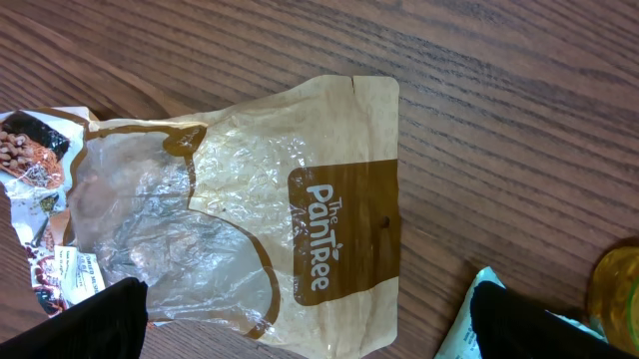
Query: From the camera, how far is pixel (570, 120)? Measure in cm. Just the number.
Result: 16.8
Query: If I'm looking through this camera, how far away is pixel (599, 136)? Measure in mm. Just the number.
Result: 168
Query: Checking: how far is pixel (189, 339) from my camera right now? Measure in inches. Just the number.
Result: 8.3
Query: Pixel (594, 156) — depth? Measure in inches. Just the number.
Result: 6.7
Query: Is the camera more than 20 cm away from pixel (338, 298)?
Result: no
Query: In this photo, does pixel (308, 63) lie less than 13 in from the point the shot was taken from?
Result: yes
